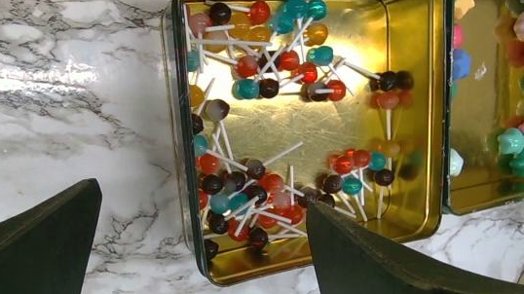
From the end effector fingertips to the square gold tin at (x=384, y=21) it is 22.2 centimeters.
